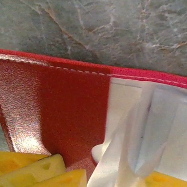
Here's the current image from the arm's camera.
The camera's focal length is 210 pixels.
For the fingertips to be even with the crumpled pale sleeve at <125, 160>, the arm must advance 0.011 m.
